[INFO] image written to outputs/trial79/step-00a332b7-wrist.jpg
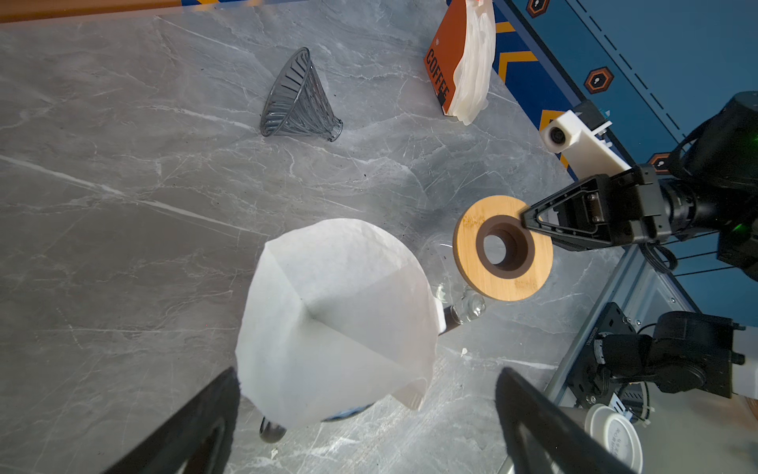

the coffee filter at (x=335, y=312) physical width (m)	0.11
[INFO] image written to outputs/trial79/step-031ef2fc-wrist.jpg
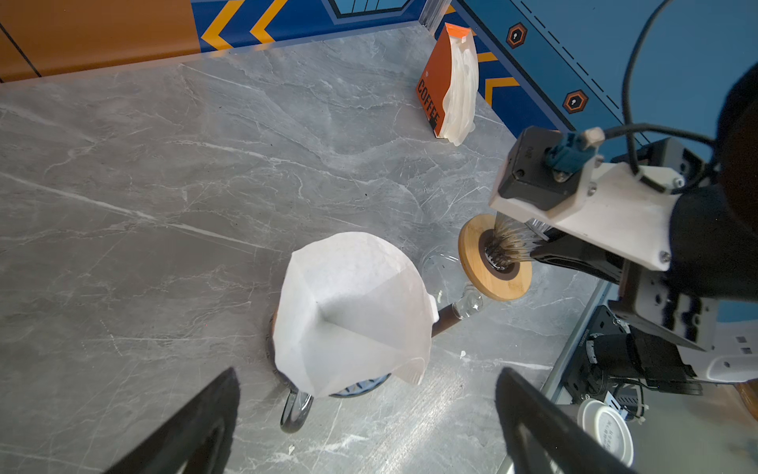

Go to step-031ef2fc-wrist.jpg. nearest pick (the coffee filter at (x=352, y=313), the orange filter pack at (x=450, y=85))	coffee filter
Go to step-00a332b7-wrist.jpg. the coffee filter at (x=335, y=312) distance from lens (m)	0.20
